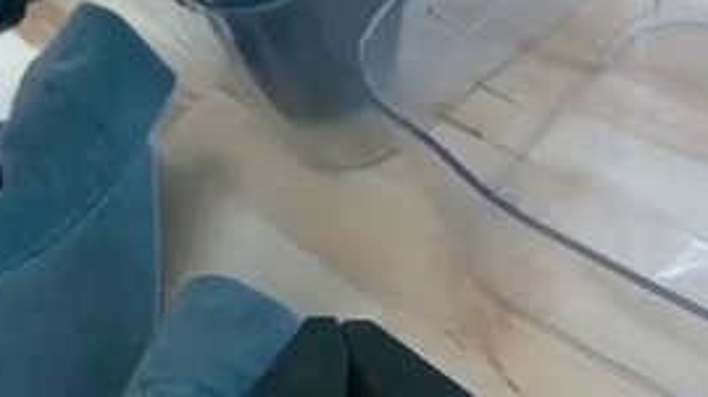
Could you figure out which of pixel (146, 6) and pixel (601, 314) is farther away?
Pixel (146, 6) is further.
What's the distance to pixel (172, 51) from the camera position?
It's about 43.6 cm away.
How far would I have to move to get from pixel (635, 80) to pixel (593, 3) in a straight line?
I'd say 4.7 cm.
